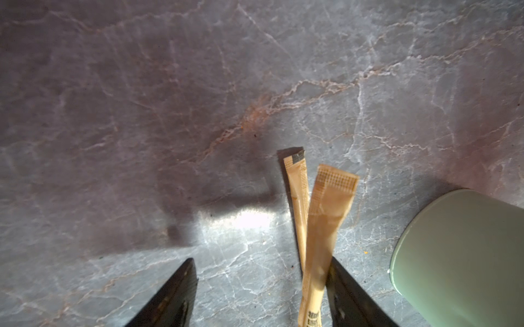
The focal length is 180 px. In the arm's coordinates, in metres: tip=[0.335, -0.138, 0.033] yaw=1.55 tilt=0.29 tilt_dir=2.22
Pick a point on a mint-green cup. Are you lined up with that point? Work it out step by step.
Mint-green cup: at (457, 267)
Spot straight below the gripper: (252, 238)
Offset right in the image ≈ 0.124 m
Offset up in the image ≈ -0.016 m
Image right, in the arm's axes = (cos(yaw), sin(yaw)) = (cos(1.55), sin(1.55)) = (0.021, 1.000)
Image up, in the arm's axes = (-sin(yaw), cos(yaw)) = (-1.000, 0.021)
Move = offset right · image right + offset up · image up = 0.124 · (0.021, 1.000) + (-0.016) · (-1.000, 0.021) = (0.019, 0.124) m
Goal = tip + move = (0.335, -0.138) + (0.019, 0.124) = (0.354, -0.014) m
Length of the move = √(0.019² + 0.124²) = 0.125 m
Lined up (within 0.02 m)? 0.125 ≥ 0.02, so no
